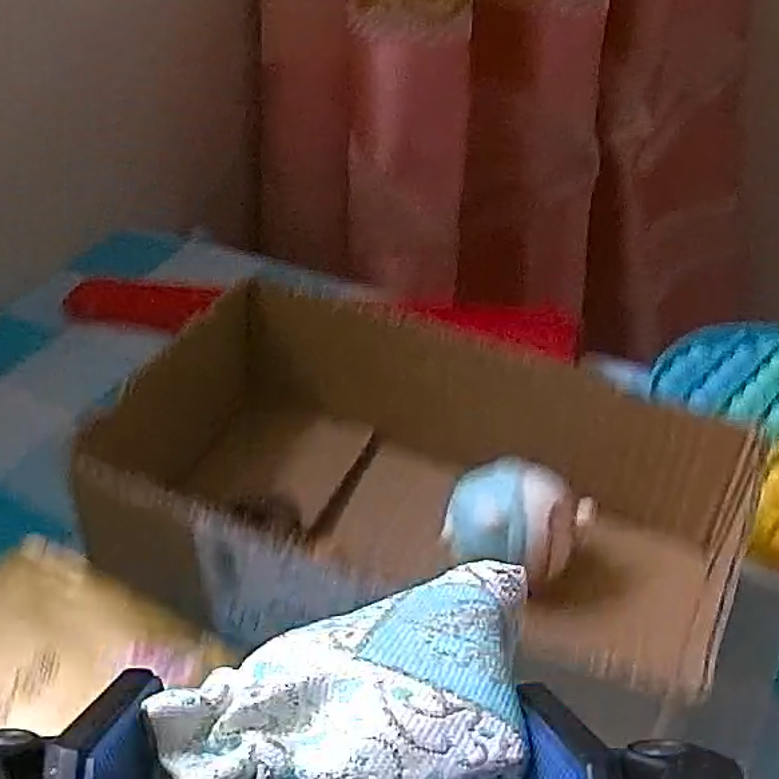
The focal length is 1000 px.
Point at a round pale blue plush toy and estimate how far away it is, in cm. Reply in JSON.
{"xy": [508, 512], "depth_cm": 34.4}
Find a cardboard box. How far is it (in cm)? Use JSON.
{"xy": [345, 410], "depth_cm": 43.2}
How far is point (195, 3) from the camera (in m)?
0.591
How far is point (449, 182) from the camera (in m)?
0.582
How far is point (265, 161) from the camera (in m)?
0.700
